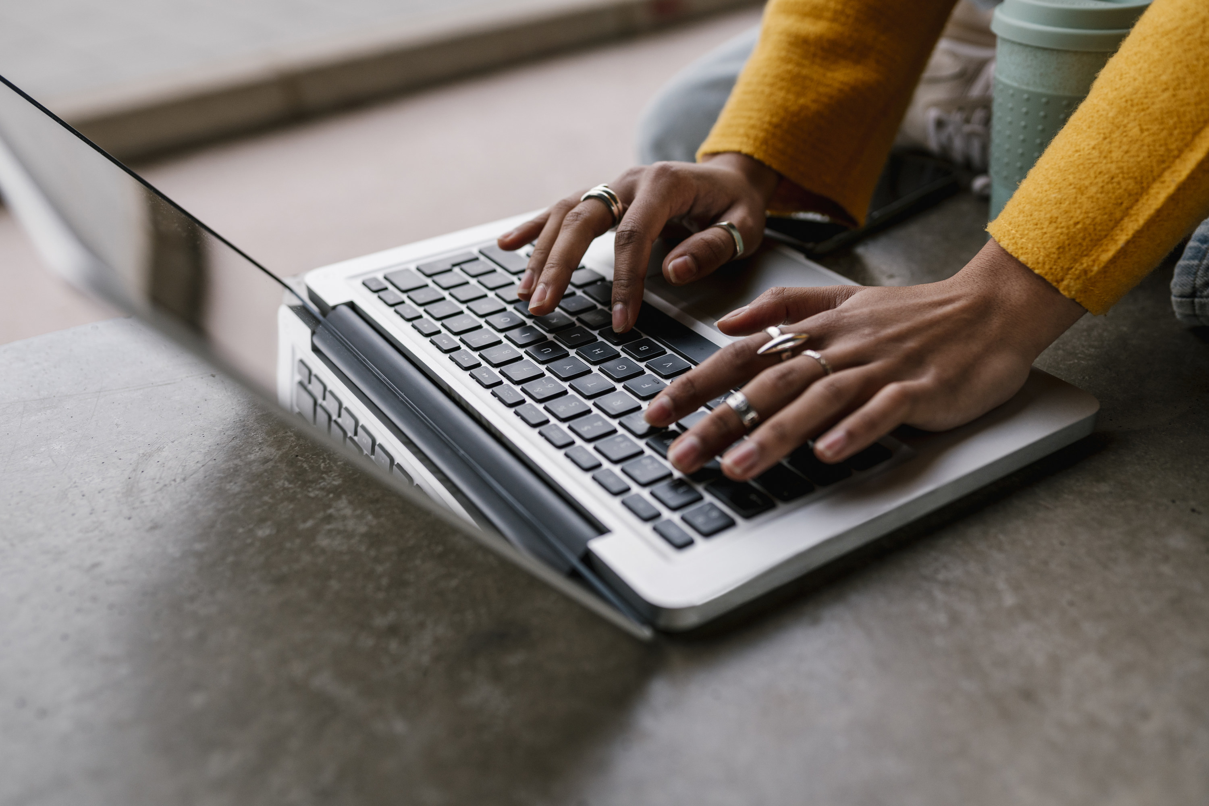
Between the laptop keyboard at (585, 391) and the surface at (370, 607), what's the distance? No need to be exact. About 5 inches.
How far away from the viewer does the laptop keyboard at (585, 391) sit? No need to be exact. About 22 inches.
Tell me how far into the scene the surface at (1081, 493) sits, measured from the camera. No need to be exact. Around 21 inches.
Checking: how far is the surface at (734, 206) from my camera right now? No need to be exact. Close to 28 inches.
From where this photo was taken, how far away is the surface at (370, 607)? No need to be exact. Estimated at 20 inches.
